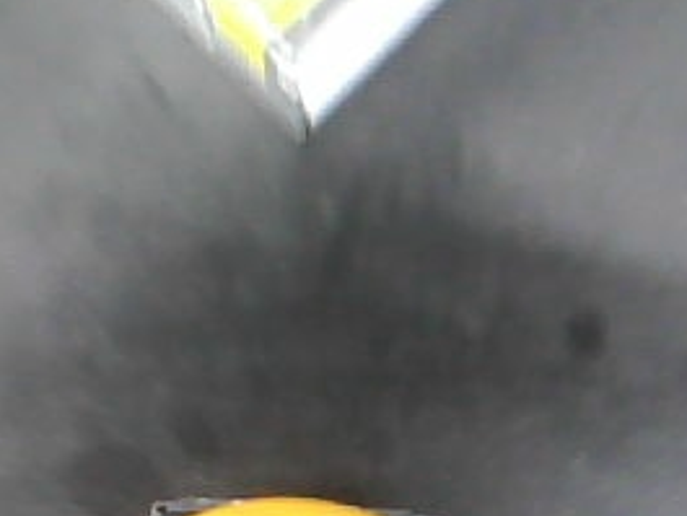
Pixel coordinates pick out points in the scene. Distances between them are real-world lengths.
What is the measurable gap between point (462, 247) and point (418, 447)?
3.2 cm

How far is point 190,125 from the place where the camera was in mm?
201

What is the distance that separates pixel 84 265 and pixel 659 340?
3.53 inches

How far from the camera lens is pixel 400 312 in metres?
0.198

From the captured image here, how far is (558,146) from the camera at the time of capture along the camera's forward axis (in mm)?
203

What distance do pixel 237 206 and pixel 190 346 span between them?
23 millimetres

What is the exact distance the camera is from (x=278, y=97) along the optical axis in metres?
0.193

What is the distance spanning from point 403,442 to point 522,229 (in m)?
0.038

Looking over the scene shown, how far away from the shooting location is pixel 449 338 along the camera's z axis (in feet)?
0.650

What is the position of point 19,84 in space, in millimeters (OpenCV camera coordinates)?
(-51, -27, 202)

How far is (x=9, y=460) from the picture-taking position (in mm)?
193

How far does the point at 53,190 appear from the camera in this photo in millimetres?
200

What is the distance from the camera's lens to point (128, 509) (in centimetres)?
19.3

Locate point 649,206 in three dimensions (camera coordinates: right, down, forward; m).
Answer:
(0.047, -0.008, 0.202)

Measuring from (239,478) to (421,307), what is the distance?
0.038 m

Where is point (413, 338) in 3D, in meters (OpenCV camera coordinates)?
(0.011, 0.012, 0.198)

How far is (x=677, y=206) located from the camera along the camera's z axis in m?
0.203

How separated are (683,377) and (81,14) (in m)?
0.110
